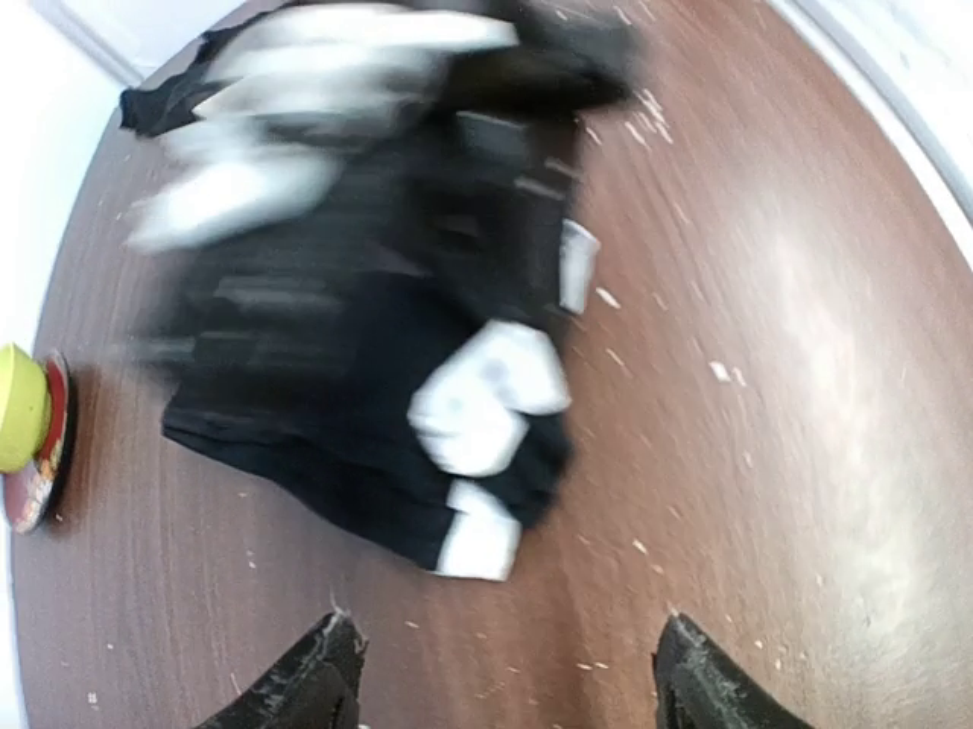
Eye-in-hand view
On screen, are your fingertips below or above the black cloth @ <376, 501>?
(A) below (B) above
A
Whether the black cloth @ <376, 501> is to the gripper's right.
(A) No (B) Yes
A
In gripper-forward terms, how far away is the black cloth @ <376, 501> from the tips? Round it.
3 in
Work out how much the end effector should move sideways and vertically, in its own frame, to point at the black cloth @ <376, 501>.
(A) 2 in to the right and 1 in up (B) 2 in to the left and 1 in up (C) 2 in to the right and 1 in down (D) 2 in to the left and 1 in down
D
